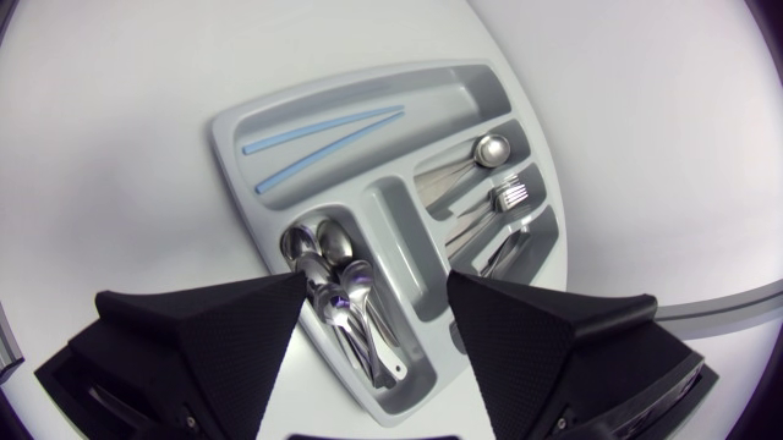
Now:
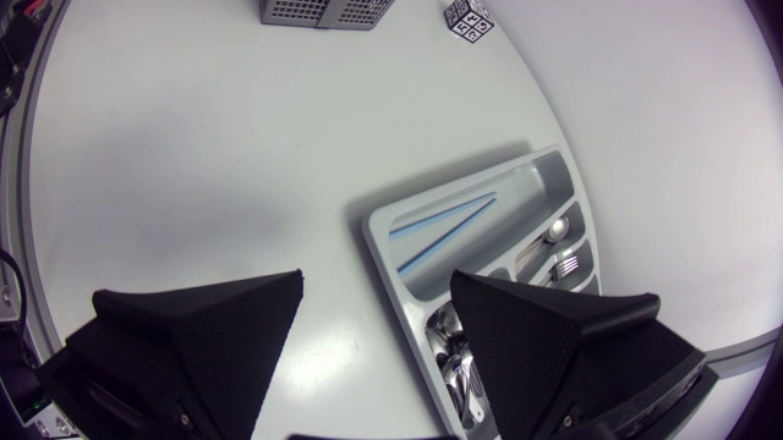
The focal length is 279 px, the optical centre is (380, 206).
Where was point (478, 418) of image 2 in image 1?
[398, 374]
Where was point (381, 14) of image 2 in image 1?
out of view
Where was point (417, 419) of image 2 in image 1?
[308, 373]
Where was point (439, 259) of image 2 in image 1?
[316, 174]
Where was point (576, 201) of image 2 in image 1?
[516, 118]
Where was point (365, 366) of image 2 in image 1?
hidden
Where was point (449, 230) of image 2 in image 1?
[331, 142]
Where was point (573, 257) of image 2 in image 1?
[519, 185]
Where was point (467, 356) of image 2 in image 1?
[353, 291]
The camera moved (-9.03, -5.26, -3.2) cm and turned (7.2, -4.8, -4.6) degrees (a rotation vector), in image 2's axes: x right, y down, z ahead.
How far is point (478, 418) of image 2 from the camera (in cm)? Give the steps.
In image 1: (398, 374)
Lens distortion: too large to triangulate
Estimated depth ~ 22.9 cm
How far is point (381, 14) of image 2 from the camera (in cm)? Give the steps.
In image 1: out of view, so can't triangulate
Estimated depth ~ 27.3 cm
